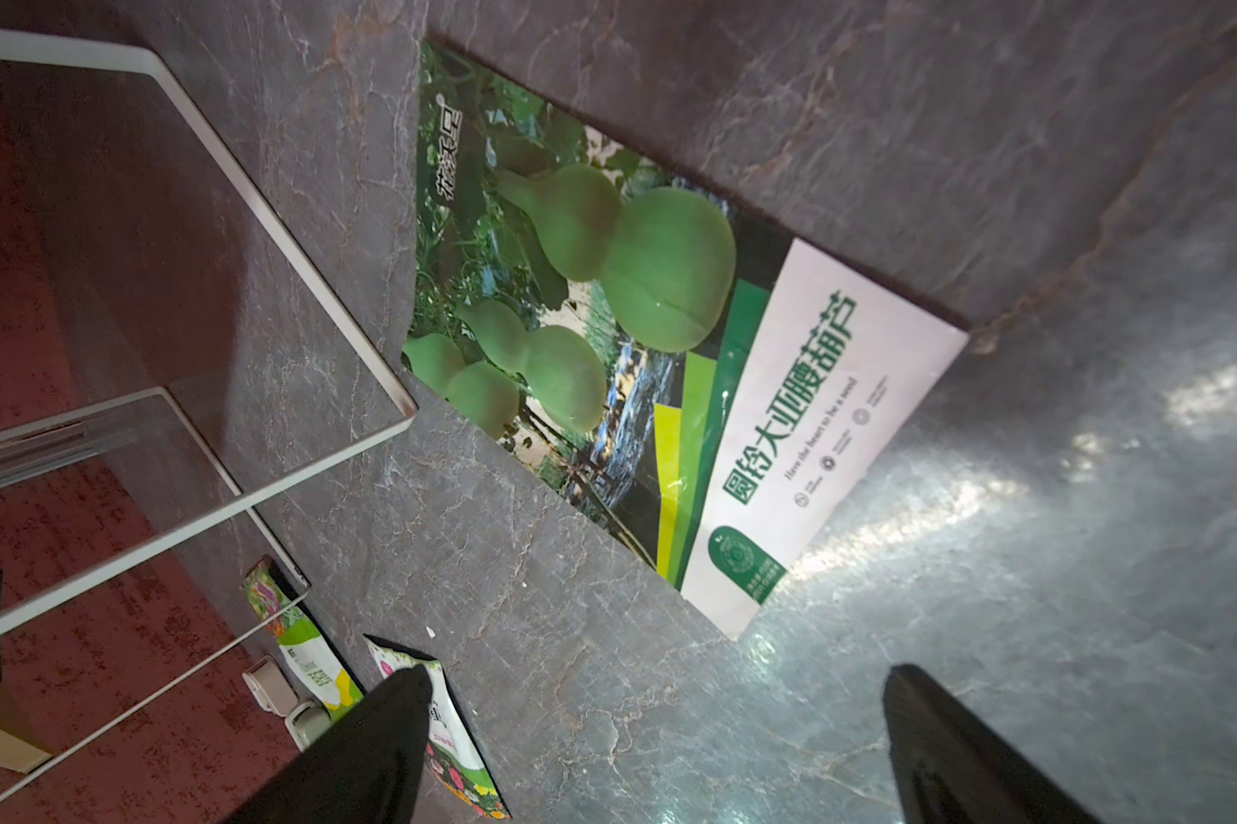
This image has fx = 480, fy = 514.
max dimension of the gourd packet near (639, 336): 17.6 centimeters
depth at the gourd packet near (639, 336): 15.2 centimeters
